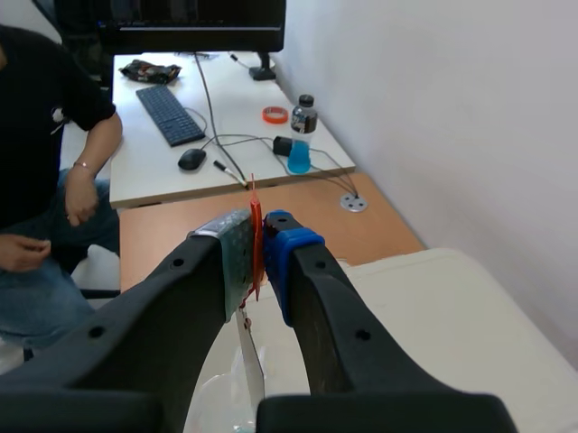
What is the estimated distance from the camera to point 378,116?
98.1 centimetres

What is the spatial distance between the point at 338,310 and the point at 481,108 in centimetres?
72.3

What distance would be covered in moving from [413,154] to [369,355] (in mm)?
880

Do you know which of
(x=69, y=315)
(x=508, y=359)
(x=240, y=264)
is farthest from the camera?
(x=69, y=315)

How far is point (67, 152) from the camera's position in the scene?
2.15m

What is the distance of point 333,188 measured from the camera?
1.02 metres

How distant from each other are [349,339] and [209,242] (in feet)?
0.17

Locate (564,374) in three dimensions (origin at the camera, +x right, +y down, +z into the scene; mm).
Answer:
(339, 202, 438)

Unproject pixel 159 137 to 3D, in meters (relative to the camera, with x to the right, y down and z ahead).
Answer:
(-0.428, -0.245, 1.120)

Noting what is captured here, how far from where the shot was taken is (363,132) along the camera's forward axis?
3.514 feet

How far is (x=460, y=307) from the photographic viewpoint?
1.635ft

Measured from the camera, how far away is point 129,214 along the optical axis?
882 mm

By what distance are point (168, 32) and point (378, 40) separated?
2.276ft

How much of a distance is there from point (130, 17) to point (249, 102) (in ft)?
1.53

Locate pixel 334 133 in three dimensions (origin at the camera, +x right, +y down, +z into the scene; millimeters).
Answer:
(142, -285, 1249)

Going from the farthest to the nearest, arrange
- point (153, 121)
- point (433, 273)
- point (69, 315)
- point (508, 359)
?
point (153, 121), point (69, 315), point (433, 273), point (508, 359)

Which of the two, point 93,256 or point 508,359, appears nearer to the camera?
point 508,359

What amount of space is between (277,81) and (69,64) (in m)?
0.91

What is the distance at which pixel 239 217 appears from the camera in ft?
0.39

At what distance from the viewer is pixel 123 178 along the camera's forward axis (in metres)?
0.96

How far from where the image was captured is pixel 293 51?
4.765 feet

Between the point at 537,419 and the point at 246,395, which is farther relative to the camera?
the point at 537,419

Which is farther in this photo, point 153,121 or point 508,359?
point 153,121
